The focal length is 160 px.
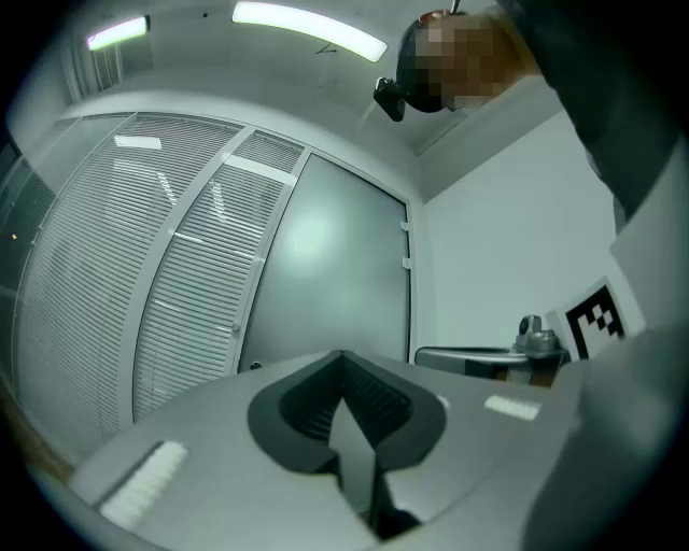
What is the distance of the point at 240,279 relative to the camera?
570 millimetres

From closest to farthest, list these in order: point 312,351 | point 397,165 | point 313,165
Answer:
1. point 312,351
2. point 313,165
3. point 397,165

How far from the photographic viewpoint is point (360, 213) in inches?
39.45

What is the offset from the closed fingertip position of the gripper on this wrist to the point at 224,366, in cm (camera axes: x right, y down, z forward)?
(-43.5, 28.0, 34.7)

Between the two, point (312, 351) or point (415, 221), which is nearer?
point (312, 351)

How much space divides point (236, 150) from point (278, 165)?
0.271 meters

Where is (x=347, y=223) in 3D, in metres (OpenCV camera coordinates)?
(0.017, -0.294, 0.927)

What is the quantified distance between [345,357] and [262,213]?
767 millimetres

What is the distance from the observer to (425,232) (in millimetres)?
1253

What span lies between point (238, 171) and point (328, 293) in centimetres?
78.4

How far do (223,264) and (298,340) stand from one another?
1.408ft

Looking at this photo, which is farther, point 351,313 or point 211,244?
point 351,313

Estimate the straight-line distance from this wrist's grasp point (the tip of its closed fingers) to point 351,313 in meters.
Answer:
0.678

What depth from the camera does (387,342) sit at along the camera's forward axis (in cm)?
81.9

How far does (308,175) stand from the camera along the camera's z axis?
0.898 m

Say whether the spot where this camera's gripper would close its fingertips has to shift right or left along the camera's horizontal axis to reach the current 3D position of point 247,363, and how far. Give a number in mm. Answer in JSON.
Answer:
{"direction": "left", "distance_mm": 370}

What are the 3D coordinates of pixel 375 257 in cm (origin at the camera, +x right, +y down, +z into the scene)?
(18.3, -9.3, 95.0)

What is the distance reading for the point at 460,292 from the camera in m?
0.876

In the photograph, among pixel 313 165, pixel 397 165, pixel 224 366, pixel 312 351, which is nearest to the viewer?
pixel 224 366

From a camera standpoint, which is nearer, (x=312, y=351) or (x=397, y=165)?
(x=312, y=351)

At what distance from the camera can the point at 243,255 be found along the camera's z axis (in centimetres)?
59.8

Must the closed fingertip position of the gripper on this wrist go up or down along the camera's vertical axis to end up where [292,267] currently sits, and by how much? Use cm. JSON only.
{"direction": "up", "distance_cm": 8.0}

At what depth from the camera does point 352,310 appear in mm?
782

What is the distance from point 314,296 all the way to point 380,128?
2.305m

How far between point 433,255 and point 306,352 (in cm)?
110.1

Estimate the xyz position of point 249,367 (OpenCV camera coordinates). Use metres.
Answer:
(-0.355, 0.353, 0.509)

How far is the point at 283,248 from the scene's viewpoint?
2.324ft
